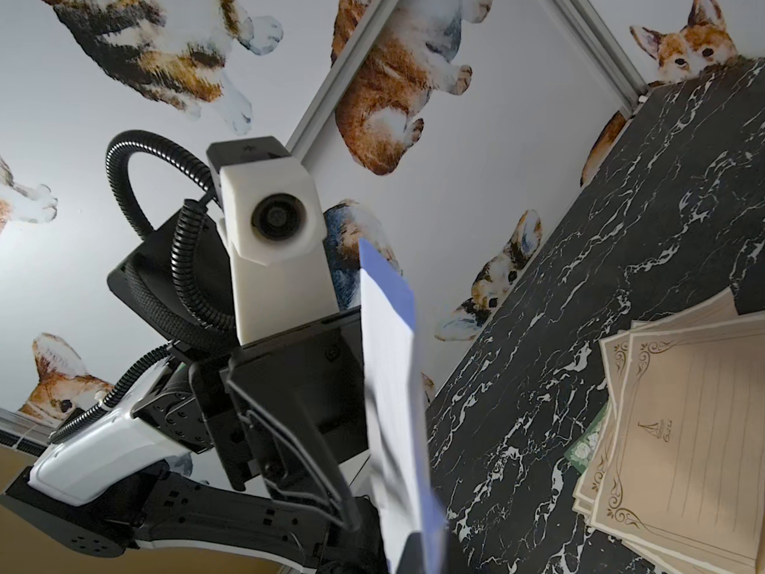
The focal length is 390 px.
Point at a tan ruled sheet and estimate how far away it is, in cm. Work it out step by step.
Position in the image: (680, 499)
Endpoints: (672, 555), (700, 326)
Size in pixels = √((700 - 672)² + (555 - 326)²) = 231 px
True size ≈ 17.9 cm
Distance from the camera = focal length × true size / size in pixels = 390 × 17.9 / 231 = 30.2 cm
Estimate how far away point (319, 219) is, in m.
0.16
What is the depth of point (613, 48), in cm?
65.3
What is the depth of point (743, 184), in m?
0.42
